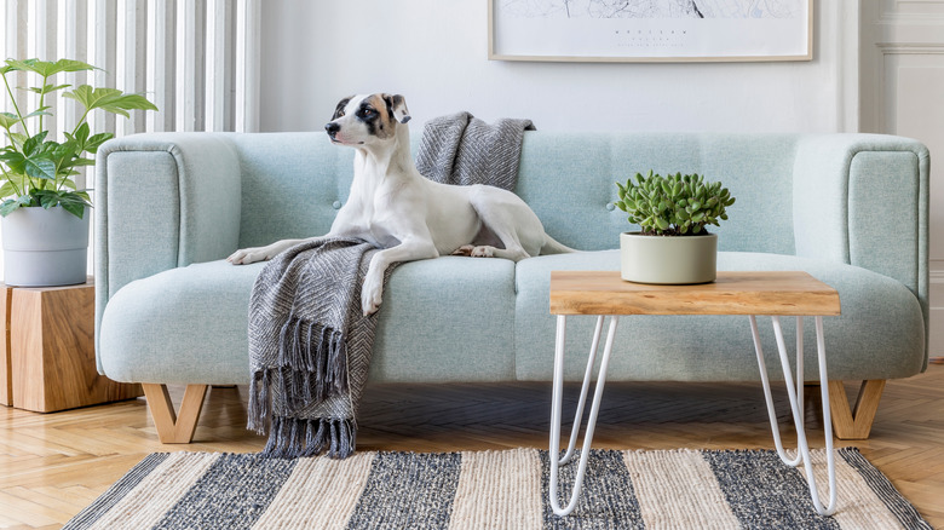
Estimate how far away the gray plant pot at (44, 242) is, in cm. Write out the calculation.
Edges: (0, 245), (88, 245)
Actual span ≈ 25.4 cm
Span in pixels = 88 - 0 = 88 px
Focal length ≈ 950 px
Depth = focal length · actual span / span in pixels = 950 · 25.4 / 88 = 274.2 cm
